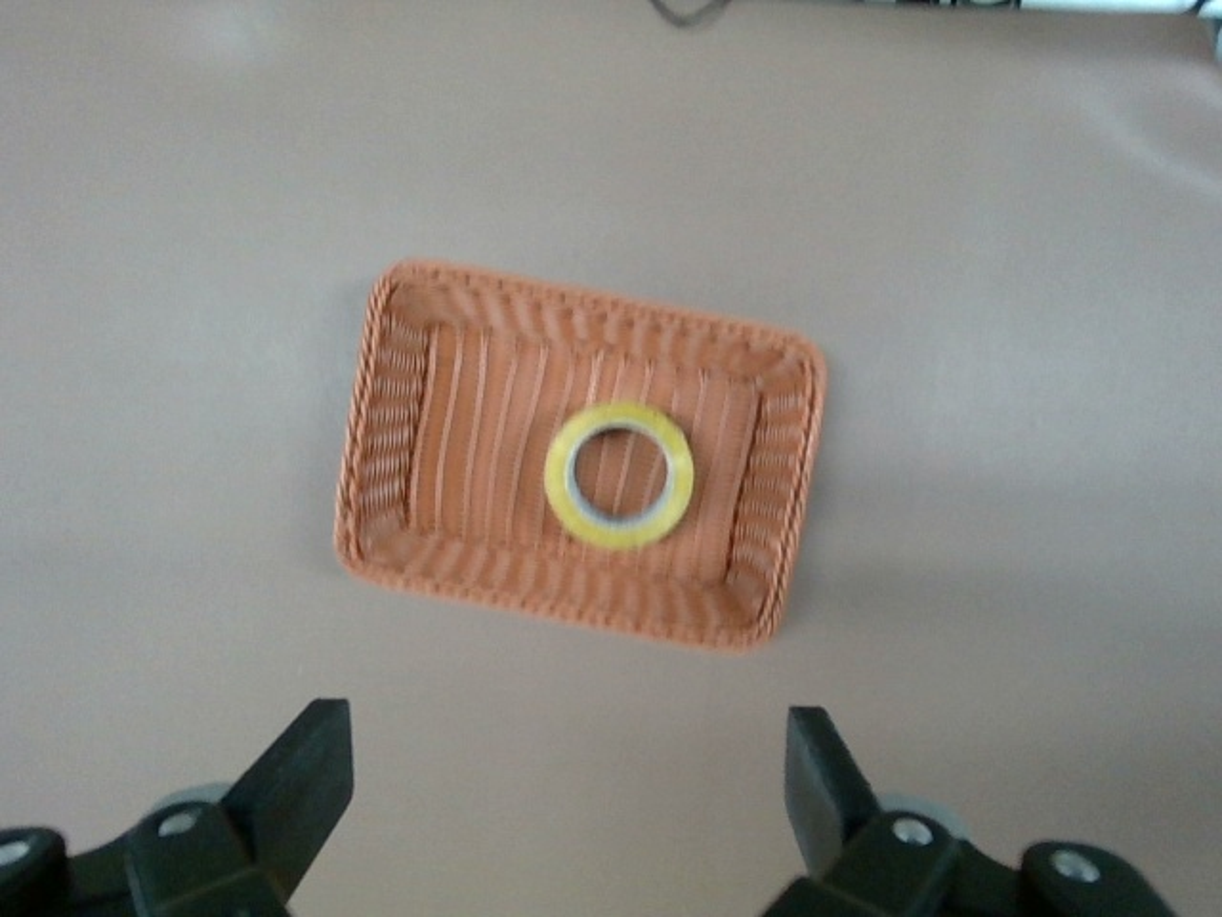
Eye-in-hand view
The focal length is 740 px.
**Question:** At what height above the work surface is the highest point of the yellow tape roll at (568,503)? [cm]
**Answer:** 3.2 centimeters

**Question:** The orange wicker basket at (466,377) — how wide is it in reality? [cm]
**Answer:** 34.5 centimeters

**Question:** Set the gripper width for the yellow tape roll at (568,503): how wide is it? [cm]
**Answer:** 11.4 centimeters

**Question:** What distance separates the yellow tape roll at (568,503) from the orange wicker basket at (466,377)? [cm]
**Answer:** 13.4 centimeters

